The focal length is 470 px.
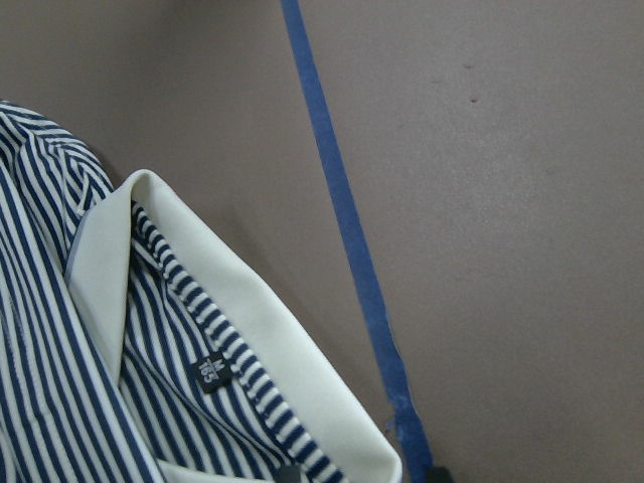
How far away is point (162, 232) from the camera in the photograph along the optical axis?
20.6cm

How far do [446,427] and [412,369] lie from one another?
24mm

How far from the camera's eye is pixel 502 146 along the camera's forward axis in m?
0.215

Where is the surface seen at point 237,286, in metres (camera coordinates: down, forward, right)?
(0.019, 0.193, -0.035)

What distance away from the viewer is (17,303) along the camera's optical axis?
8.20 inches

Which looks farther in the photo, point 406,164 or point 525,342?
point 406,164

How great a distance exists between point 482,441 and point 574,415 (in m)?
0.034

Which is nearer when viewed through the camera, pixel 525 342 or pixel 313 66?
pixel 525 342

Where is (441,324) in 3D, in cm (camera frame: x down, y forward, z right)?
(3.4, 18.9, 4.8)

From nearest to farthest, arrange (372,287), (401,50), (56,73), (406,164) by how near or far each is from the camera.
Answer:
1. (372,287)
2. (406,164)
3. (401,50)
4. (56,73)

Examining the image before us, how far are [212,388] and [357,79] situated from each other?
167mm

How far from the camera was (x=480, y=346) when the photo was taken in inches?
7.19

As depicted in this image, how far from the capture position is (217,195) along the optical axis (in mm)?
231

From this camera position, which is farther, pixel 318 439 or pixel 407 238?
pixel 407 238

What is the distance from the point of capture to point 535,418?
17.0cm

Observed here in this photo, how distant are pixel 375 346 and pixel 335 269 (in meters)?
0.038

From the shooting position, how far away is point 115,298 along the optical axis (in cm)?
20.0

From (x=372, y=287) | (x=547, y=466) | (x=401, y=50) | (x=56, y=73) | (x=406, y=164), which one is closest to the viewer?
(x=547, y=466)

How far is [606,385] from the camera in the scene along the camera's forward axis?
0.170 metres

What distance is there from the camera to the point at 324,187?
222 millimetres

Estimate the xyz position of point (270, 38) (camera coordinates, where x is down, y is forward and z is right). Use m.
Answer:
(-0.115, 0.266, -0.030)

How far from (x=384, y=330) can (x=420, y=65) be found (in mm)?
139

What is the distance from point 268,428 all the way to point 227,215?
0.101 m
